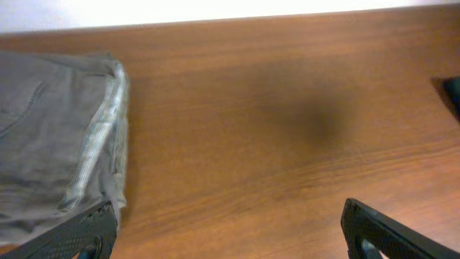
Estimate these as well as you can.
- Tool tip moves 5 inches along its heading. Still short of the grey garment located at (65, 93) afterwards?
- Yes.
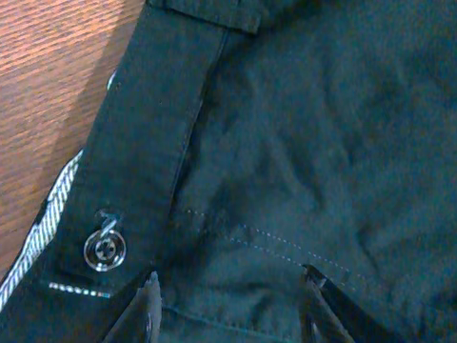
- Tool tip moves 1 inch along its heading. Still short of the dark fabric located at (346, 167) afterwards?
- Yes.
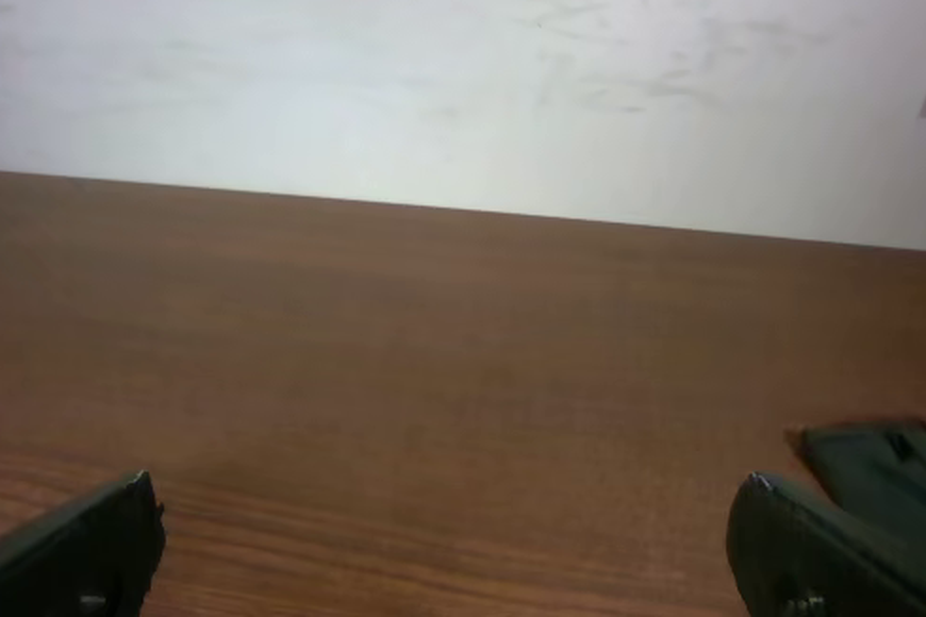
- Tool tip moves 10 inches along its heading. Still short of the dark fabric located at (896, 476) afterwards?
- No.
